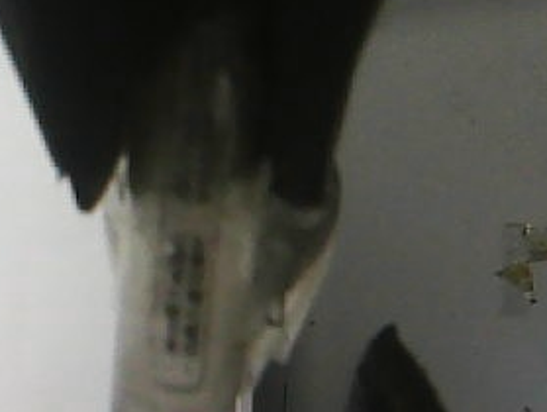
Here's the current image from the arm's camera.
What's the z-distance of the spot at (442, 250) from the camera? Report lengths in centimeters.
About 109.2 centimetres

Range to the spot at (426, 212)? Report lengths in centimeters.
About 111.3 centimetres

Check if the spot at (151, 138) is closer to camera than the spot at (416, 206). Answer yes or no.
Yes

Work out how far the spot at (157, 187) is from the spot at (151, 138). Report lengths in centimeters.
About 0.6 centimetres

Which object has the greater depth, the spot at (518, 259) or the spot at (132, 275)?
The spot at (518, 259)

